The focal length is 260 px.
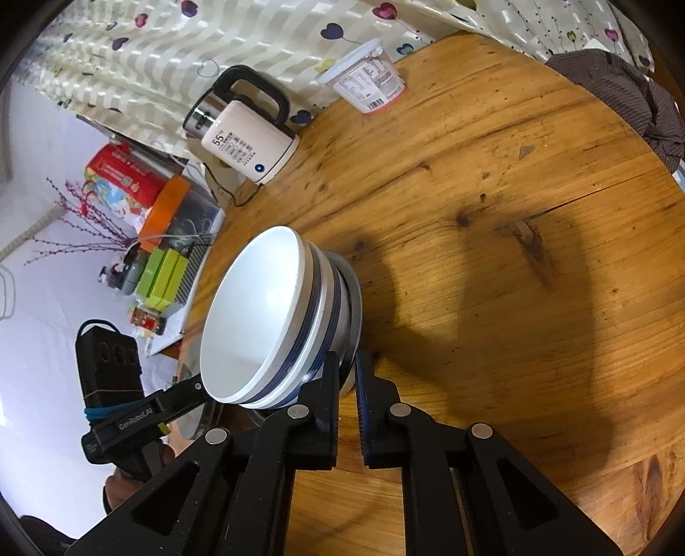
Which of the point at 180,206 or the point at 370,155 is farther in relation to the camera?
the point at 180,206

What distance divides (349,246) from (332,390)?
0.514ft

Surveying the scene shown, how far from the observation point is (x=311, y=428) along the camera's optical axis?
7.3 cm

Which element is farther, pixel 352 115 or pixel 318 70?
pixel 318 70

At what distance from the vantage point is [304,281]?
0.385 ft

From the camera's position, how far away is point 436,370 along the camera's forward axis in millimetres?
133

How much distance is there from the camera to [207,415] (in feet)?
0.781

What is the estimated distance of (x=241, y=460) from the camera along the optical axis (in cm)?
6.1

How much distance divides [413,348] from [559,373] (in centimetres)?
8.5

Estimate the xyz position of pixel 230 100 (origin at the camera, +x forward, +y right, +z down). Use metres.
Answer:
(0.392, -0.226, -0.383)

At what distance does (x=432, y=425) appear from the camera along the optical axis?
2.61 inches

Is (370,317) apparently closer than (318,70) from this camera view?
Yes

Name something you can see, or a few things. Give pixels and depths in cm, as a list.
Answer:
- white lidded tub [368,84]: 27.3 cm
- metal plate [353,312]: 13.3 cm
- white electric kettle [246,146]: 44.1 cm

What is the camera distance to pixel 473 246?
146 mm

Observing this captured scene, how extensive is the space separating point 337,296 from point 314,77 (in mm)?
569

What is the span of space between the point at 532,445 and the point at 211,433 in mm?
130

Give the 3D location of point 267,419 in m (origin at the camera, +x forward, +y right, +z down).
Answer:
(0.073, -0.023, 0.041)

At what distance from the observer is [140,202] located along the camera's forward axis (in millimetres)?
621
